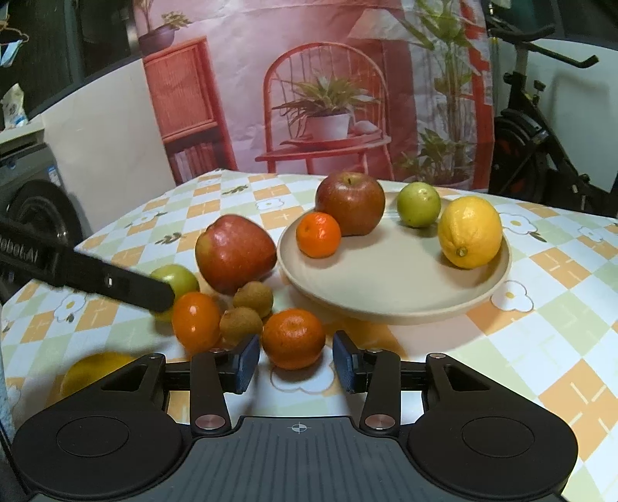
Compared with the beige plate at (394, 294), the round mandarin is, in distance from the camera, closer.
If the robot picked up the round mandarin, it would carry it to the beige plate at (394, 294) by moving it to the right in the frame.
